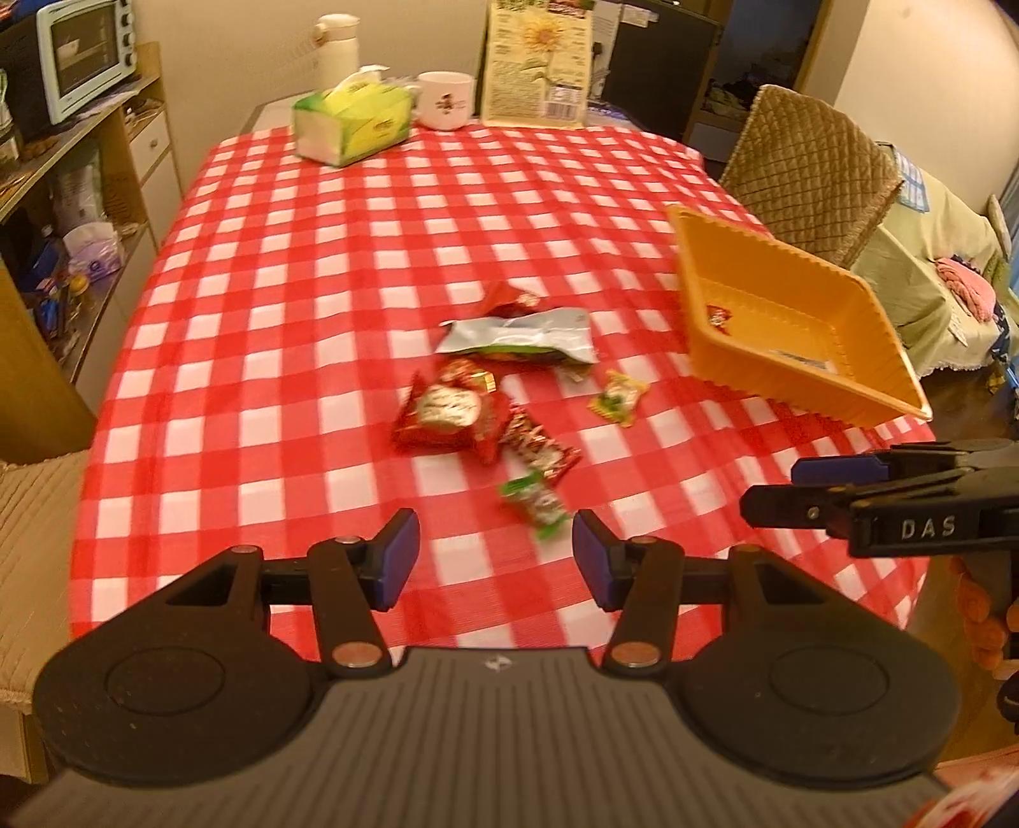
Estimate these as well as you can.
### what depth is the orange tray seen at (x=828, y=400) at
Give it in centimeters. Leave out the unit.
34.1

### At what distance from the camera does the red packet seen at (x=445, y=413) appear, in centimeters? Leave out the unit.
27.9

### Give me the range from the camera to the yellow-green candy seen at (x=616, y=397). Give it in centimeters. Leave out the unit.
32.6

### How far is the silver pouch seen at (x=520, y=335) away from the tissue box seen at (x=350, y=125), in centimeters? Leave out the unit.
38.1

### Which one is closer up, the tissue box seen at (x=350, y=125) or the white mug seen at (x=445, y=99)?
tissue box

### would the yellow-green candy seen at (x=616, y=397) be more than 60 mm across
No

